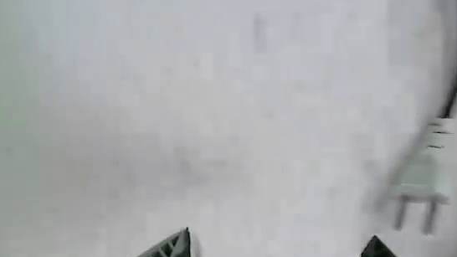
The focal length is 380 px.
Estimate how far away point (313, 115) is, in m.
0.18
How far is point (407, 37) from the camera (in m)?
0.17
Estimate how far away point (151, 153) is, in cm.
18.6
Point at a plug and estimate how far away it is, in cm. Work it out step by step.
Pixel: (423, 179)
Edge pixels: (399, 174), (446, 176)
Size in the image = √((446 - 399)² + (176 - 174)²) = 47 px
True size ≈ 2.1 cm
Distance = focal length × true size / size in the image = 380 × 2.1 / 47 = 17.0 cm
